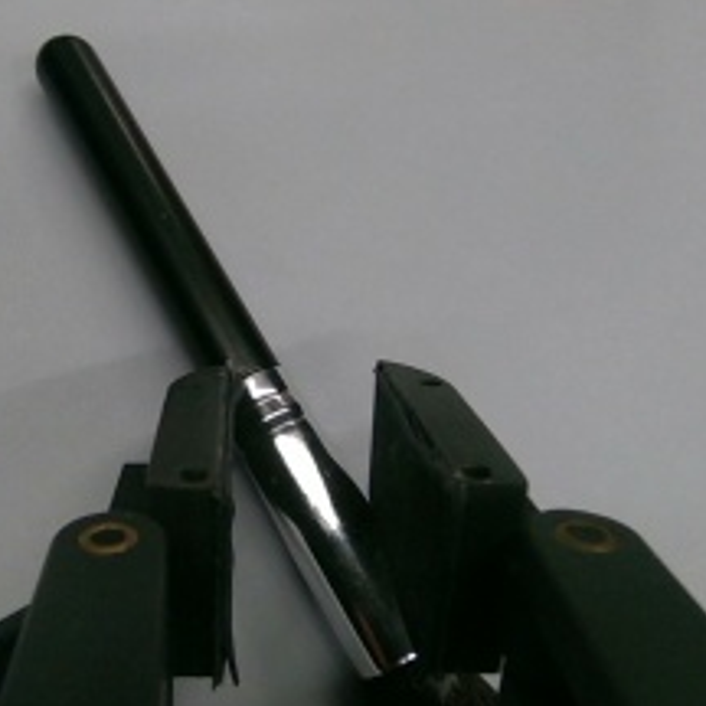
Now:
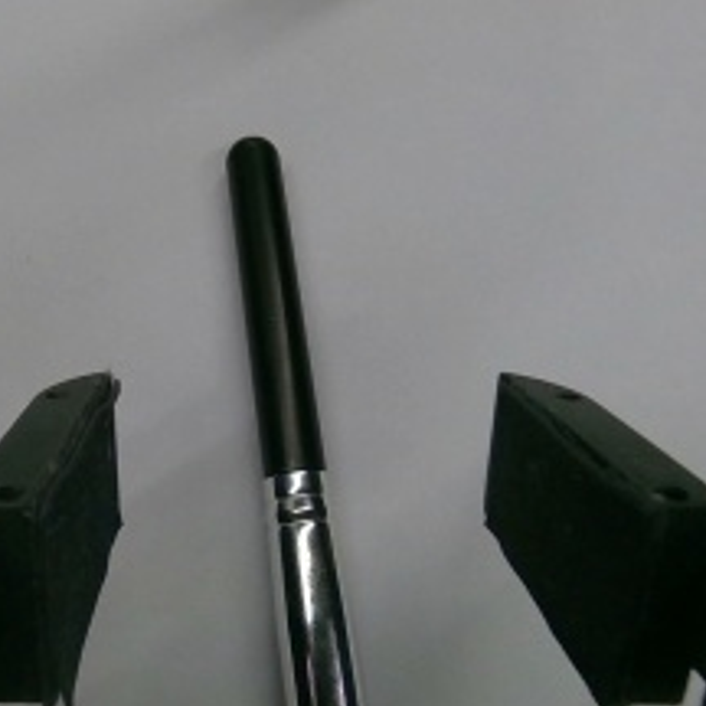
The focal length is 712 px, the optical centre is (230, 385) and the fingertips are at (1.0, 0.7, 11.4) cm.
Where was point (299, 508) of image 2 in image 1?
[274, 411]
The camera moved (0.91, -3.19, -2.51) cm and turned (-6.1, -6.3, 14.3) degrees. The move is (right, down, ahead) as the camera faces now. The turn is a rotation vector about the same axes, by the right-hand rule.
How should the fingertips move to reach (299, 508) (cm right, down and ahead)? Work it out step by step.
In image 1: (274, 411)
Lens distortion: small
Without the rotation = (274, 411) rotated by (6.1, 6.3, -14.3) degrees = (349, 314)
Parallax in y = 314 - 508 = -194 px
Pixels from centre = 314 - 385 = -71 px
Depth = (focal length * move down - pixels from centre * move ahead) / parallax = (712 * (-3.19) - (-71) * (-2.51)) / (-194) = (-2271.28 - 178.21) / (-194) = -2449.49 / (-194) = 12.6 cm
Right of the camera = (x - centre x) * depth / focal length = (299 - 230) * 12.6 / 712 = 1.2 cm
Down from the camera = (y - centre y) * depth / focal length = (508 - 385) * 12.6 / 712 = 2.2 cm
Offset = (right, down, depth) - fingertips = (1.2, 2.2, 12.6) - (1.0, 0.7, 11.4) = (0.2, 1.5, 1.2) cm
Between the fingers? maybe
